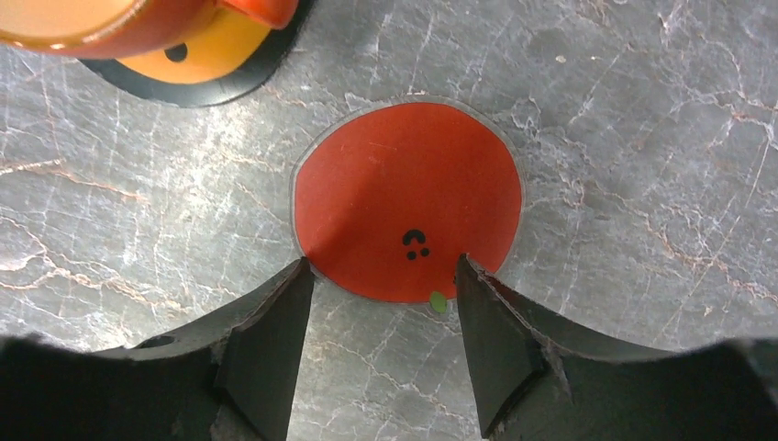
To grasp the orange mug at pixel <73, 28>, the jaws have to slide left.
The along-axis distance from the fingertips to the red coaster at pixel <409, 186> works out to 2.1 centimetres.
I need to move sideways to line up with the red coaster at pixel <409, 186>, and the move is 1.0 centimetres to the right.
